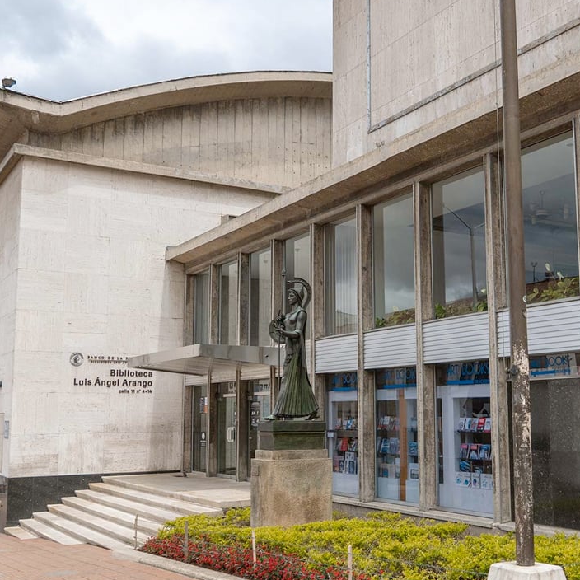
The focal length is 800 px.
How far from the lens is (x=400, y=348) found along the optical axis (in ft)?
50.6

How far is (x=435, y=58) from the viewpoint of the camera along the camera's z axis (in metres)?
16.7

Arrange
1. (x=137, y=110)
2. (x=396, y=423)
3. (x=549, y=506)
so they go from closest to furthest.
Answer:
(x=549, y=506) → (x=396, y=423) → (x=137, y=110)

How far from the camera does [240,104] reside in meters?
26.9

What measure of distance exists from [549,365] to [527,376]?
5.40 meters

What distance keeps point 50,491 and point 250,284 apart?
7.88 m

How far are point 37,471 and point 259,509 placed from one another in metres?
10.6

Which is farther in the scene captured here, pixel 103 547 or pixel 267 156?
pixel 267 156

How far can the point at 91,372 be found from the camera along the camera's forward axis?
22.8m

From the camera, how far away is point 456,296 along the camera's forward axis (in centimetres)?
1453

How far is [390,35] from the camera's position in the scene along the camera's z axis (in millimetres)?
18062

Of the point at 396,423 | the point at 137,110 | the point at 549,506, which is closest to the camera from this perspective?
the point at 549,506

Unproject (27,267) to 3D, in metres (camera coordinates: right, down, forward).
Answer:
(-7.41, -0.64, 22.33)

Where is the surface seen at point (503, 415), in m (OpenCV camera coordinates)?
(3.45, 2.03, 12.95)

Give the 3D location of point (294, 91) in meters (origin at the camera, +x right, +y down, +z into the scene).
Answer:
(0.15, -6.73, 27.27)

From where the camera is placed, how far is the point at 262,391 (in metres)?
21.0

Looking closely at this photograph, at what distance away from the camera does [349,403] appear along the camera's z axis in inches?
671

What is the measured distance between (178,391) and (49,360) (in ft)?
13.5

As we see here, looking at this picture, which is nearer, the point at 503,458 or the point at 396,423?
the point at 503,458

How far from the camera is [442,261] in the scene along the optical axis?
15.0 m

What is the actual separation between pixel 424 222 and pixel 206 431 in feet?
35.2

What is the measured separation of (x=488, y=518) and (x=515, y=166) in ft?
24.4
